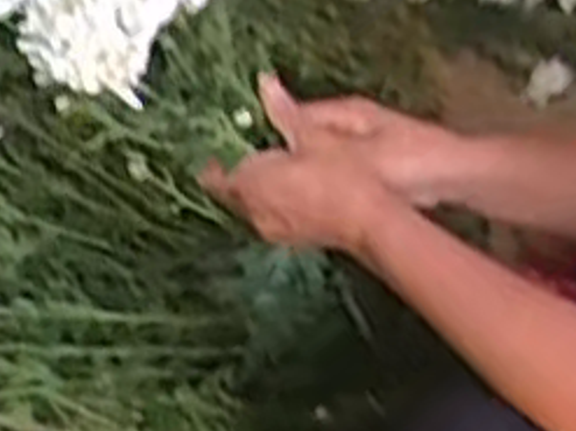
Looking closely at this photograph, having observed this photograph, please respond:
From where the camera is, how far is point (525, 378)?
0.728 meters

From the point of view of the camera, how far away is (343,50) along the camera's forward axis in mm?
1558

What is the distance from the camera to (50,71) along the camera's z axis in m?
0.661

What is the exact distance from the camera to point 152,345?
3.610 feet

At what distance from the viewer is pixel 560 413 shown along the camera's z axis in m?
0.720

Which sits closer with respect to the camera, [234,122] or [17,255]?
[234,122]

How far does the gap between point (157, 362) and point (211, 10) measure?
1.418 feet

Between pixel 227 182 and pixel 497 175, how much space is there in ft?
0.700

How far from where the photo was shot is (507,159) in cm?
87.9

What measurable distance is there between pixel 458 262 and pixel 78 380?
0.397m

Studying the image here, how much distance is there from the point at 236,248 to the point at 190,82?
142mm

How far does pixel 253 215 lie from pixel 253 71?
0.279ft

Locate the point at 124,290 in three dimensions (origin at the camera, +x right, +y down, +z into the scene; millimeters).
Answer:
(-145, 66, 1166)

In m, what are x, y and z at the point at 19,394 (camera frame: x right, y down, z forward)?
(-0.205, 0.138, 0.995)

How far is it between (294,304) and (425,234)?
0.169 metres

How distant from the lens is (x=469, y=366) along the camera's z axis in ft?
2.475

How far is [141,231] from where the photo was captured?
1.194 metres

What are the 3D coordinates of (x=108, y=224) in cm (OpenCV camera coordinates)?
(-16.4, 0.8, 120.0)

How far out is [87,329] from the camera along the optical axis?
1077 millimetres
